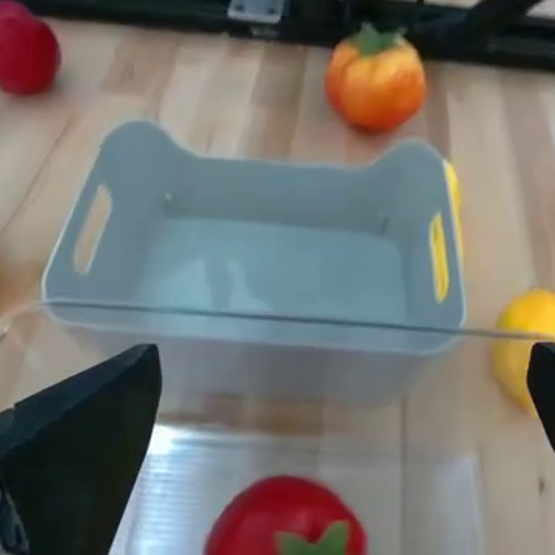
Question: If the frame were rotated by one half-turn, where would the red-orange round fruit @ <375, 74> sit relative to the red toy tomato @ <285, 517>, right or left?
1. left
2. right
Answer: 1

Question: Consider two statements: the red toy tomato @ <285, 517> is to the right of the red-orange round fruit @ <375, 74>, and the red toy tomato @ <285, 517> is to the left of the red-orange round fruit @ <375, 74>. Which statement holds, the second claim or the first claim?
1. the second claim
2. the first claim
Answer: 1

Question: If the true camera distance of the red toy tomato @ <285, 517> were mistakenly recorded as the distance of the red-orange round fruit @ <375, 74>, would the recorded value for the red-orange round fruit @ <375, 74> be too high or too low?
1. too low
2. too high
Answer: 1

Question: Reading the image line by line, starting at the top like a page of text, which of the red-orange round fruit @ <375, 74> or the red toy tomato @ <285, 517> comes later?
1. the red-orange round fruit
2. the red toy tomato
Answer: 2

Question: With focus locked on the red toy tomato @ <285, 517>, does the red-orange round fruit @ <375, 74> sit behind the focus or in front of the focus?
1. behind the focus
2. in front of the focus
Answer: 1

